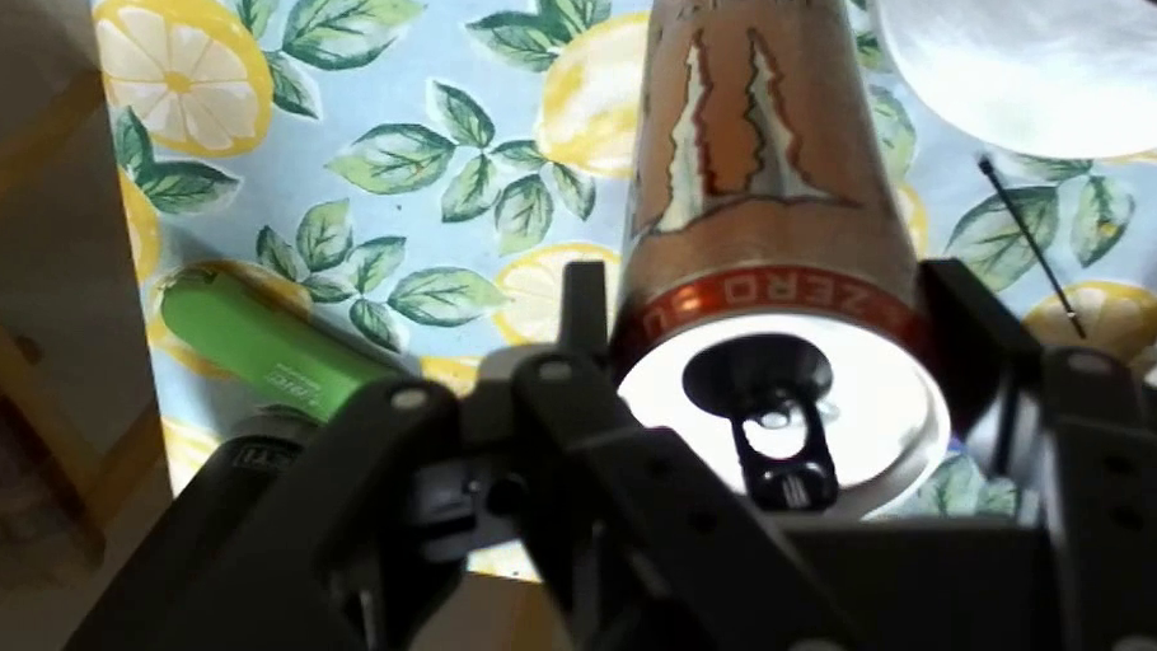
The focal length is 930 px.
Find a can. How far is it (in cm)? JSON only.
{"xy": [771, 252], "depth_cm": 14.2}
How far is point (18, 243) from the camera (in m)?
1.411
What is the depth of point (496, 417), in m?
0.120
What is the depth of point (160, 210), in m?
0.414
